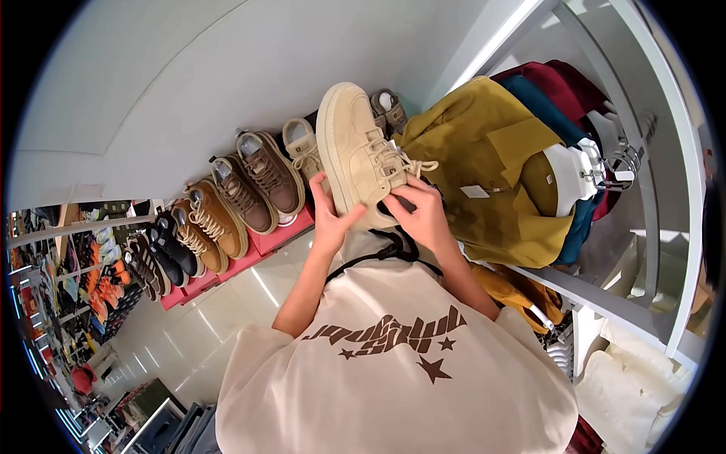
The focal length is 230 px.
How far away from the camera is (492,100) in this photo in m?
0.30

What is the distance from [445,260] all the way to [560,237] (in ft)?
0.79

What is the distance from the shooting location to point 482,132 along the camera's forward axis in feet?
1.31

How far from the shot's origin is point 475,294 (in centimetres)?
41.4

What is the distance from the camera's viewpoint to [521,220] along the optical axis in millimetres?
382

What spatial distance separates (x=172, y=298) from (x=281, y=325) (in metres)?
0.68

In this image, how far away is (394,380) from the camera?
0.670 ft

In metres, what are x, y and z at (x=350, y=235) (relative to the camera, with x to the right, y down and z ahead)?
(-0.045, 0.010, 0.595)

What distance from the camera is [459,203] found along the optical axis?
0.79m

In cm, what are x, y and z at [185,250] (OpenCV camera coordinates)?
(-61.0, 6.5, 60.2)

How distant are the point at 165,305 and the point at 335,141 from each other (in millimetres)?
996

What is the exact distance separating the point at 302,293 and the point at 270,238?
0.994ft

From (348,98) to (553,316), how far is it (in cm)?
108.0

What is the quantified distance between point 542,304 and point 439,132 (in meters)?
0.87

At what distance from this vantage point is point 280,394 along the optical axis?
201 mm

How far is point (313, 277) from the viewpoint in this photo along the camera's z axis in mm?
430

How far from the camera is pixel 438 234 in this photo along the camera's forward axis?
371 mm

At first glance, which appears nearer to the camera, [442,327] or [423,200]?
[442,327]

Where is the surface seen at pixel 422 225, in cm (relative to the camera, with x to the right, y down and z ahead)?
(8.7, -1.0, 36.8)
